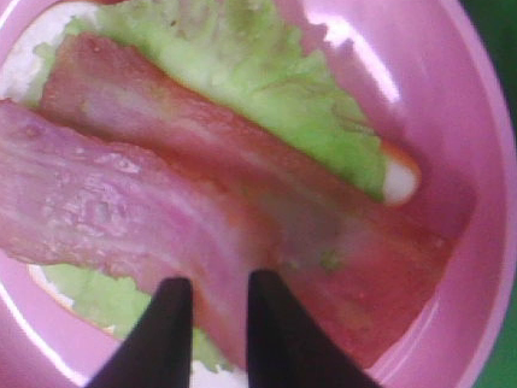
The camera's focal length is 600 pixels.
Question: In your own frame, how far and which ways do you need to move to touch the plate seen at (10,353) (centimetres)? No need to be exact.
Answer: left: 7 cm, down: 7 cm, forward: 9 cm

